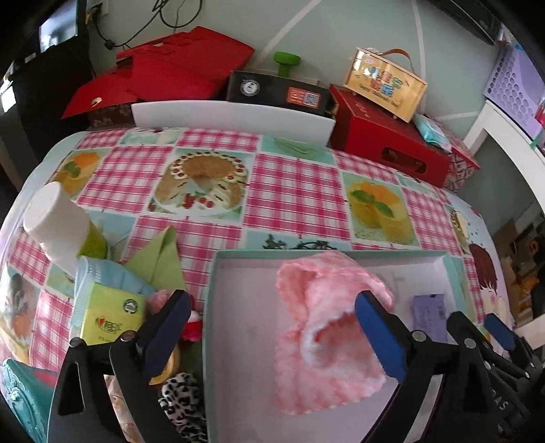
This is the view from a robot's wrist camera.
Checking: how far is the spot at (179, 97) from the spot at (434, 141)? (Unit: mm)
approx. 584 mm
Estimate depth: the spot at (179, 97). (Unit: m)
approx. 0.298 m
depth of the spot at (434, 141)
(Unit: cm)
approx. 36.9 cm
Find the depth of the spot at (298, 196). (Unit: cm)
approx. 24.9 cm
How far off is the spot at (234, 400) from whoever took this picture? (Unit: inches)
approx. 4.9 in
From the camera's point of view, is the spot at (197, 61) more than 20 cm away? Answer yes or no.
yes
